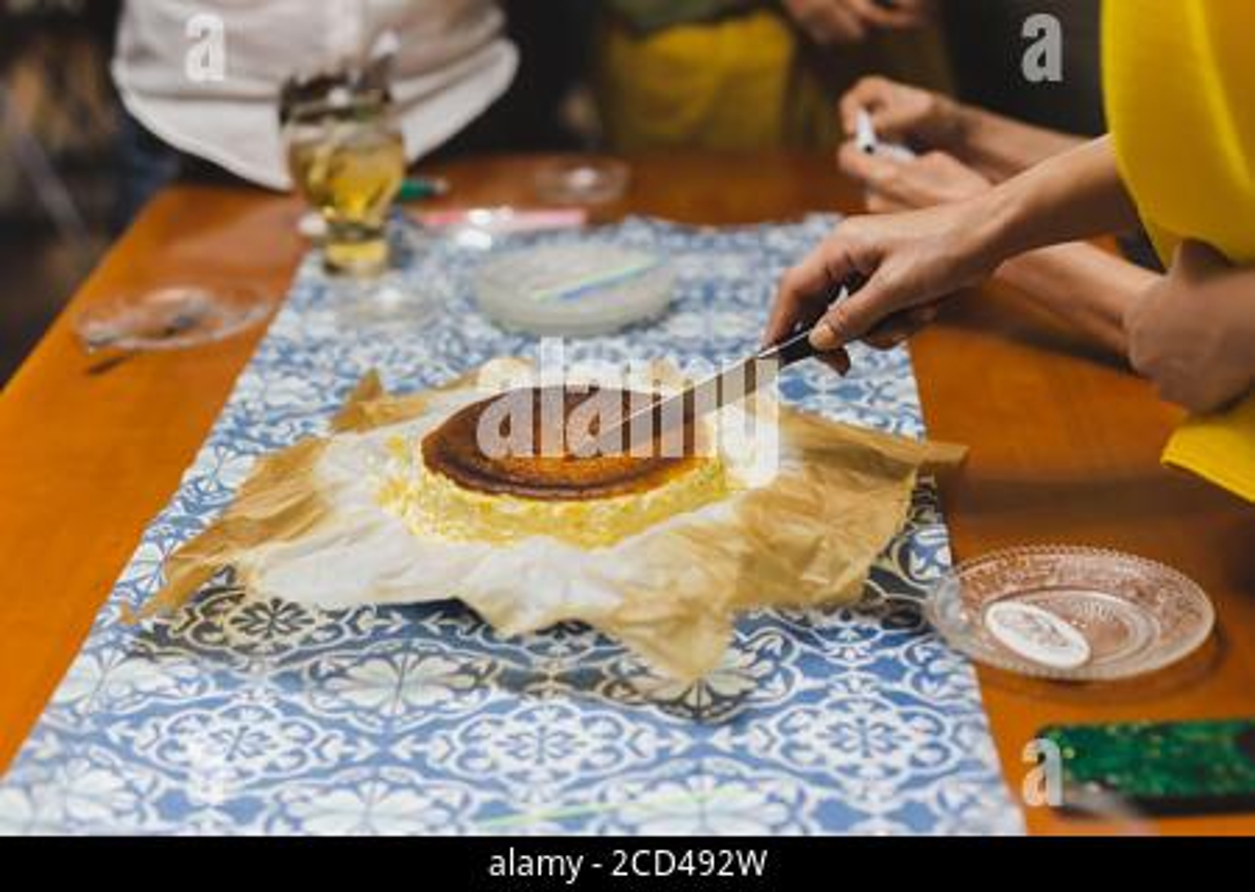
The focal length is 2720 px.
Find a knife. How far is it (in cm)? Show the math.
Position in the image: (709, 391)
Endpoints: (578, 452), (860, 282)
Size in pixels = √((860 − 578)² + (452 − 282)²) = 329 px
True size ≈ 19.7 cm
Distance = focal length × true size / size in pixels = 2720 × 19.7 / 329 = 162.9 cm
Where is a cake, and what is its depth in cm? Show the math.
Position in the image: (550, 472)
Endpoints: (386, 494), (723, 469)
Size in pixels = √((723 − 386)² + (494 − 469)²) = 338 px
True size ≈ 19.3 cm
Distance = focal length × true size / size in pixels = 2720 × 19.3 / 338 = 155.3 cm
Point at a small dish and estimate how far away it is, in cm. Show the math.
Position in the image: (1069, 611)
Endpoints: (924, 606), (1214, 620)
Size in pixels = √((1214 − 924)² + (620 − 606)²) = 290 px
True size ≈ 15.7 cm
Distance = focal length × true size / size in pixels = 2720 × 15.7 / 290 = 147.3 cm
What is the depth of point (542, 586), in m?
1.472
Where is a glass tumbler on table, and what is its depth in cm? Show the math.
Position in the image: (347, 174)
Endpoints: (336, 90), (363, 277)
Size in pixels = √((363 − 336)² + (277 − 90)²) = 189 px
True size ≈ 14.3 cm
Distance = focal length × true size / size in pixels = 2720 × 14.3 / 189 = 205.8 cm
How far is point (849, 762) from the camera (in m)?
1.375
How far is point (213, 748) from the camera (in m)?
1.399
